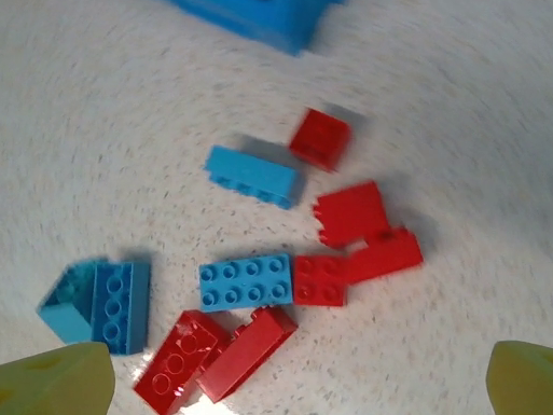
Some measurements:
The camera sees the loose legos seen at (246,281) at a depth of 11 in.
The straight-line distance between the spot at pixel (177,8) and the loose legos seen at (246,281) is 10 in.
The 3D distance between the spot at pixel (211,152) and the spot at pixel (177,404) comes to 7 in.
The spot at pixel (201,279) and the spot at pixel (348,43) are 8 in apart.
